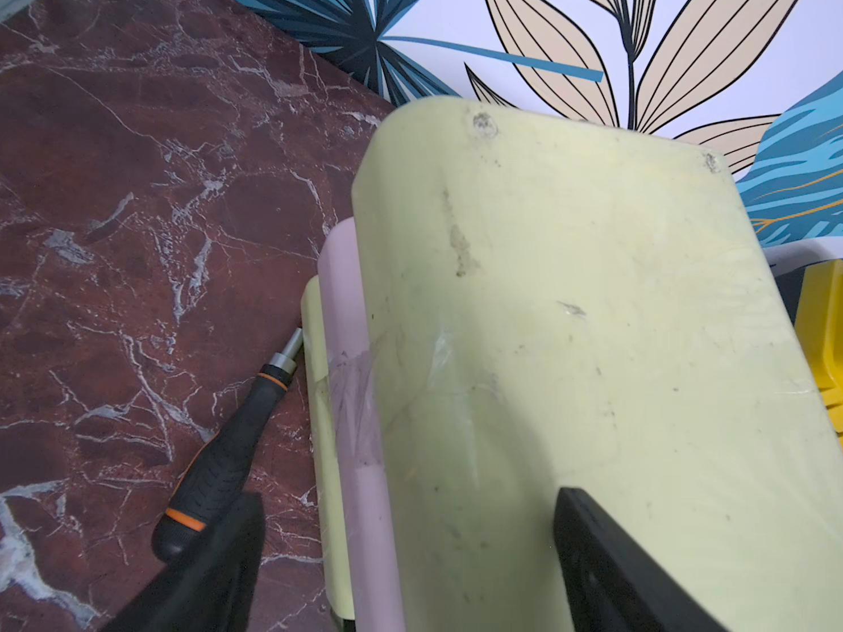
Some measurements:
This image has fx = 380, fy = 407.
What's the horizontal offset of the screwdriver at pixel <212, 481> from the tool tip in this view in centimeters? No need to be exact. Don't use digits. Left: twelve centimetres
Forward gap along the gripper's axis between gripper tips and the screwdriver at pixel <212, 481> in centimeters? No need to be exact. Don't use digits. Ten centimetres
